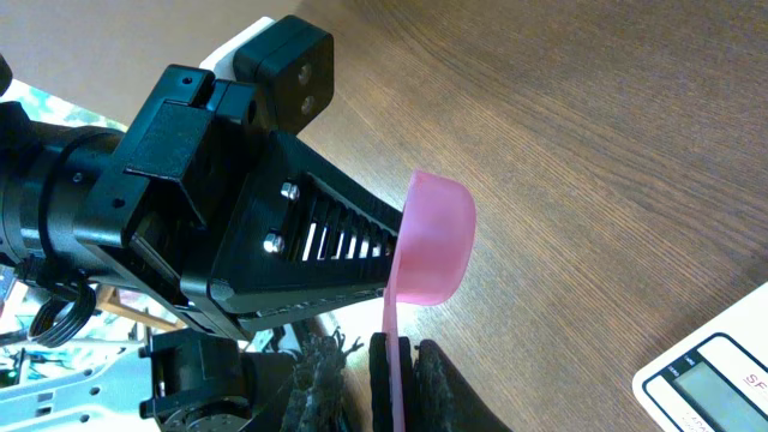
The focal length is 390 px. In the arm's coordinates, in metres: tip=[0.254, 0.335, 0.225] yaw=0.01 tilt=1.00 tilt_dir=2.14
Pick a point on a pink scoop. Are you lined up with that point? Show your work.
Pink scoop: at (436, 239)
Spot straight below the gripper: (599, 364)
Offset right in the image ≈ 0.001 m
Offset up in the image ≈ 0.036 m
Image right, in the arm's axes = (cos(yaw), sin(yaw)) = (cos(0.01), sin(0.01)) = (1.000, 0.010)
Image up, in the arm's axes = (-sin(yaw), cos(yaw)) = (-0.010, 1.000)
Move = offset right × image right + offset up × image up = 0.001 × (1.000, 0.010) + 0.036 × (-0.010, 1.000) = (0.001, 0.036) m
Target = tip + move = (0.254, 0.335) + (0.001, 0.036) = (0.255, 0.371) m
Distance to move = √(0.001² + 0.036²) = 0.036 m
Lined up (within 0.02 m)? 0.036 ≥ 0.02, so no
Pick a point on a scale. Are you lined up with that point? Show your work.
Scale: at (700, 388)
Spot straight below the gripper: (599, 364)
Offset right in the image ≈ 0.052 m
Offset up in the image ≈ -0.013 m
Image right, in the arm's axes = (cos(yaw), sin(yaw)) = (cos(0.01), sin(0.01)) = (1.000, 0.010)
Image up, in the arm's axes = (-sin(yaw), cos(yaw)) = (-0.010, 1.000)
Move = offset right × image right + offset up × image up = 0.052 × (1.000, 0.010) + (-0.013) × (-0.010, 1.000) = (0.052, -0.012) m
Target = tip + move = (0.254, 0.335) + (0.052, -0.012) = (0.306, 0.323) m
Distance to move = √(0.052² + (-0.012)²) = 0.053 m
Lined up (within 0.02 m)? 0.053 ≥ 0.02, so no
